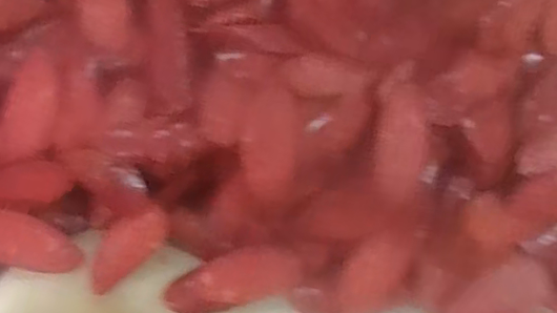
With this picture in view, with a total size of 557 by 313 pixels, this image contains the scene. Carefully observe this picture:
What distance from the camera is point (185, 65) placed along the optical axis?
46.5 centimetres

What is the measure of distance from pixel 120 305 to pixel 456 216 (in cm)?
25.0

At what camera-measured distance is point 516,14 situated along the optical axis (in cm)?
45.7

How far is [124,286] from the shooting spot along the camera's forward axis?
1.454ft

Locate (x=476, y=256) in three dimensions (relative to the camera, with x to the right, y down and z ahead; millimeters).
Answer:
(143, 73, 460)

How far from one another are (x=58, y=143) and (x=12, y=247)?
0.082 meters

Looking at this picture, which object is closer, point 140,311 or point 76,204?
point 140,311

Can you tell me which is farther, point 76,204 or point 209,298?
point 76,204

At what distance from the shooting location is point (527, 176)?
46.6 centimetres

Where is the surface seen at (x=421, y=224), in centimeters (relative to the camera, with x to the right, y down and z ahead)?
(10.3, 4.9, 45.6)

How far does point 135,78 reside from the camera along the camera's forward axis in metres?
0.463

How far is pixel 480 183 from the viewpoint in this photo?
1.517ft

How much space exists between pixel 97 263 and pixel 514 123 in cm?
31.6

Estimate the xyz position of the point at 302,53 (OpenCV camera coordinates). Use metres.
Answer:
(0.017, -0.075, 0.456)

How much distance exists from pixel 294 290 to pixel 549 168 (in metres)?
0.206

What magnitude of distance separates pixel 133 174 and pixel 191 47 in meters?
0.104

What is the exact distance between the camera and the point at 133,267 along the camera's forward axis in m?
0.449

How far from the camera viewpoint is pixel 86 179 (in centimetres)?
45.3

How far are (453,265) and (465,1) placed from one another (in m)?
0.187

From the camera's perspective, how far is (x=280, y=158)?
1.479 feet
